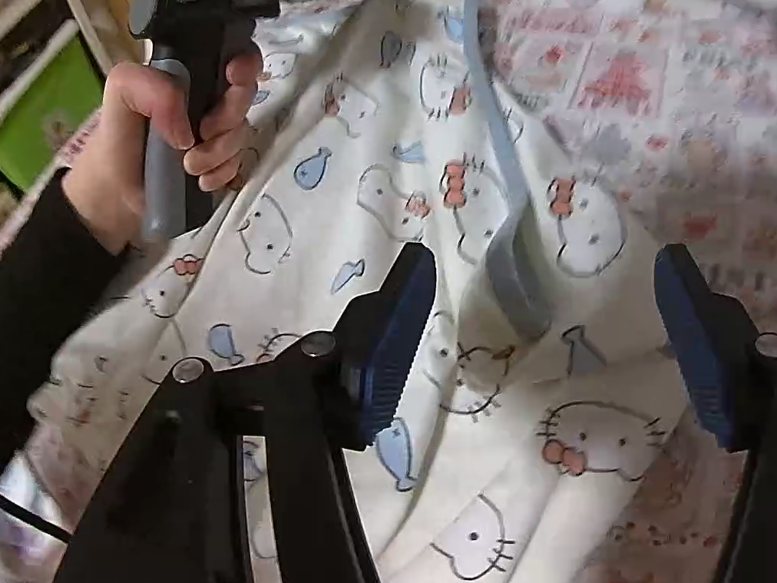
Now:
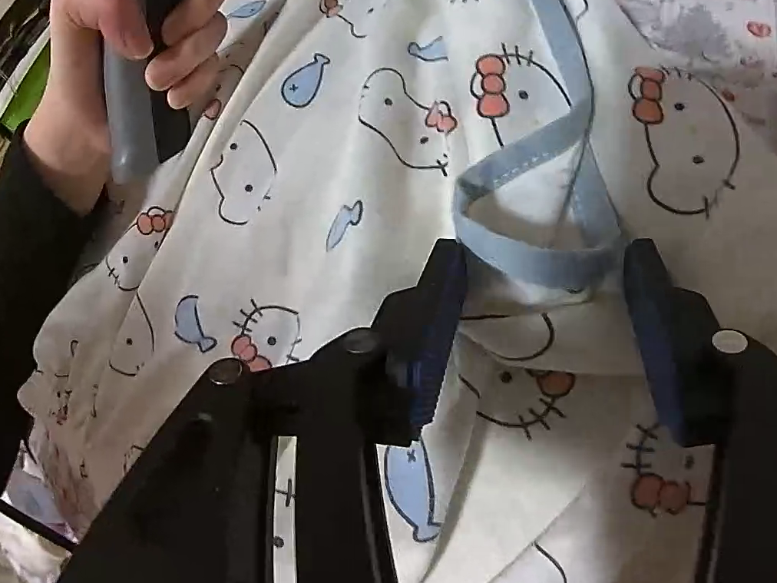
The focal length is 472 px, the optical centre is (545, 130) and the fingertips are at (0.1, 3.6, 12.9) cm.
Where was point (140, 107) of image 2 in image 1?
[175, 185]
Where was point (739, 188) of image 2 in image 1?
[624, 260]
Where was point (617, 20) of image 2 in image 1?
[545, 141]
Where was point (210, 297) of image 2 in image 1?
[239, 325]
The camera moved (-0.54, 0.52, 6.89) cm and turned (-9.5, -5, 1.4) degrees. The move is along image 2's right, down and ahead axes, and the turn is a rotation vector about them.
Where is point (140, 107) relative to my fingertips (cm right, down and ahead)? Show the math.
Match in image 1: (175, 185)
Lens distortion: too large to triangulate
Depth by eye ≈ 13.8 cm
Right of the camera ≈ -16.4 cm
Down from the camera ≈ -0.9 cm
Offset = (right, down, depth) - fingertips = (-16.4, -0.9, 13.8) - (0.1, 3.6, 12.9) = (-16.5, -4.5, 0.9) cm
If I closed now, would that point be between the fingertips? no
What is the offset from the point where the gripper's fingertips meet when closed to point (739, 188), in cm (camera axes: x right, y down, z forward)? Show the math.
Match in image 1: (624, 260)
Lens distortion: too large to triangulate
Depth by eye ≈ 12.5 cm
Right of the camera ≈ 5.5 cm
Down from the camera ≈ 1.7 cm
Offset = (right, down, depth) - fingertips = (5.5, 1.7, 12.5) - (0.1, 3.6, 12.9) = (5.4, -1.9, -0.4) cm
If I closed now, would that point be between the fingertips? no
